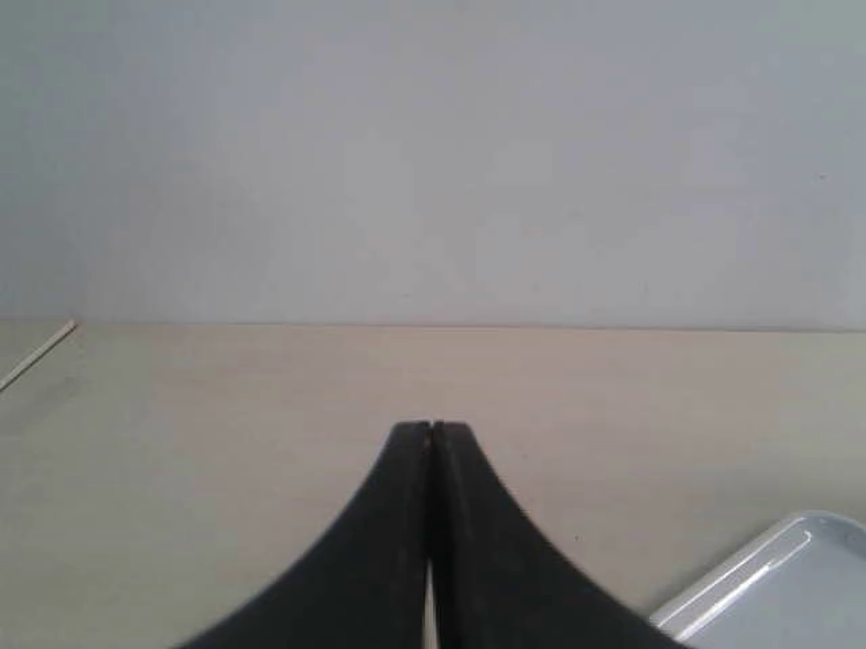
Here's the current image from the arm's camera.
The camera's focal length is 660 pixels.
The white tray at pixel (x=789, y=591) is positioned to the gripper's right.
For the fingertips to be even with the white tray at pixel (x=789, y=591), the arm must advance 0.193 m.
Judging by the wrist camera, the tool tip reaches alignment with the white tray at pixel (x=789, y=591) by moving down.
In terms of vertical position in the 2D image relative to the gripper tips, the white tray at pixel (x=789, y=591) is further down.
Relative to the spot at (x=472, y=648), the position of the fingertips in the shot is higher.
